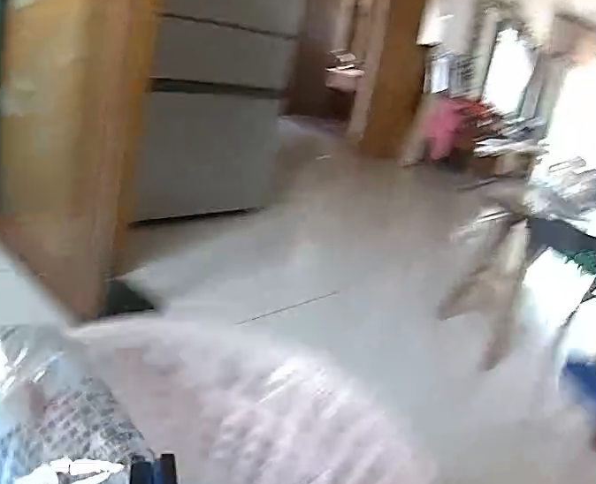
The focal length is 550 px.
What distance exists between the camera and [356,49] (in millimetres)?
4363

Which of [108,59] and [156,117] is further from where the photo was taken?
[156,117]

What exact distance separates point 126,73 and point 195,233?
0.921 m

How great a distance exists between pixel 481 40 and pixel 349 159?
182.4 cm

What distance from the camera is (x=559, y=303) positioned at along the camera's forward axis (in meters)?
2.331

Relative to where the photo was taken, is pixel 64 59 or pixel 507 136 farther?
pixel 507 136

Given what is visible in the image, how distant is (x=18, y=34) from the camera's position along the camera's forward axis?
1234 mm

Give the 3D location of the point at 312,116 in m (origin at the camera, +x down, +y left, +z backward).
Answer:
(-1.065, -0.157, -4.556)

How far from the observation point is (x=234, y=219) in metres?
2.063

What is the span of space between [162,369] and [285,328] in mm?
1028

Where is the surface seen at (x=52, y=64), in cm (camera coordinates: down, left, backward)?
(-43.8, 54.0, -113.5)

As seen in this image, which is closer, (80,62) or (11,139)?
(80,62)

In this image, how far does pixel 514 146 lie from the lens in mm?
4290

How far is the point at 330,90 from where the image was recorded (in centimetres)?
458.2

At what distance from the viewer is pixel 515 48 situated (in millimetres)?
4387

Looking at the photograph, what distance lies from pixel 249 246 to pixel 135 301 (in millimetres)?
588

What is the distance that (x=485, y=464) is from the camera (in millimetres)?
1144
